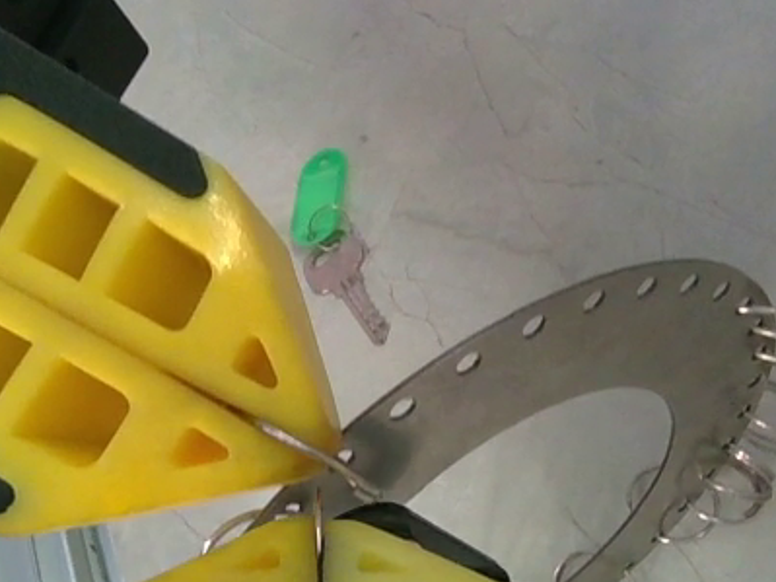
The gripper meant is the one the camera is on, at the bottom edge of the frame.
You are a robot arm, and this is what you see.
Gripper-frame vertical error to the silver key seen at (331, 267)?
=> down by 5.7 cm
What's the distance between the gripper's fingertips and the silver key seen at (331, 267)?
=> 21.1 cm
